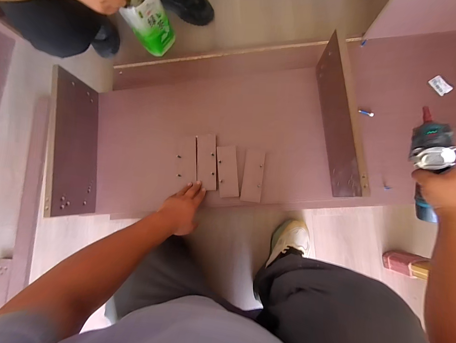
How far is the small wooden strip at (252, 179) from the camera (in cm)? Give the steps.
Edge pixels: (256, 149), (250, 202)
Physical span ≈ 16.3 cm
Span in pixels = √((256 − 250)² + (202 − 149)²) = 53 px
Focal length ≈ 210 px
Distance = focal length × physical span ÷ span in pixels = 210 × 16.3 ÷ 53 = 64.6 cm
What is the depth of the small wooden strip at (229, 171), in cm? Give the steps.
Edge pixels: (225, 146), (229, 197)
Physical span ≈ 16.1 cm
Span in pixels = √((229 − 225)² + (197 − 146)²) = 51 px
Distance = focal length × physical span ÷ span in pixels = 210 × 16.1 ÷ 51 = 66.3 cm
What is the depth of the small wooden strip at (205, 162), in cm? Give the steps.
Edge pixels: (207, 133), (207, 190)
Physical span ≈ 18.2 cm
Span in pixels = 190 − 133 = 57 px
Distance = focal length × physical span ÷ span in pixels = 210 × 18.2 ÷ 57 = 67.1 cm
